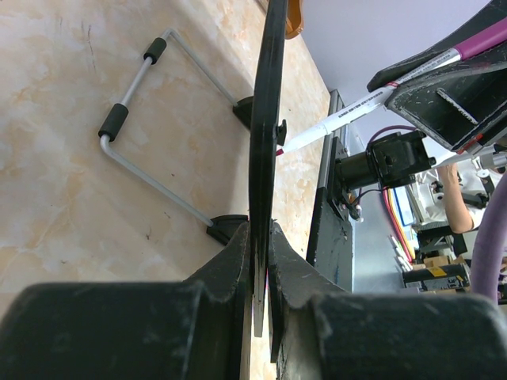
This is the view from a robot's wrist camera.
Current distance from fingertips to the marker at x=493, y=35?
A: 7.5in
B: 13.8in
A
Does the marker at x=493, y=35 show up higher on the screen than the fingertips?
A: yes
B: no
A
